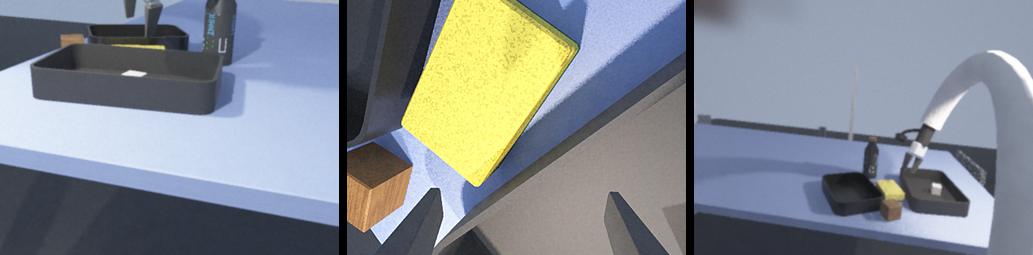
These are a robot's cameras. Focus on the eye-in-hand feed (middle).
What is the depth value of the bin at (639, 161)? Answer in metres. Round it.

Estimated at 0.18 m.

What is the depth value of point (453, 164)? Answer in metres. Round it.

Estimated at 0.20 m.

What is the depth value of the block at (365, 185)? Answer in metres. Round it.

Estimated at 0.22 m.

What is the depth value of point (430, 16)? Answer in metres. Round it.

Estimated at 0.21 m.

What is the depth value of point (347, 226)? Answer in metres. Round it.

Estimated at 1.63 m.

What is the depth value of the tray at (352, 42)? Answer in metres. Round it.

Estimated at 0.24 m.

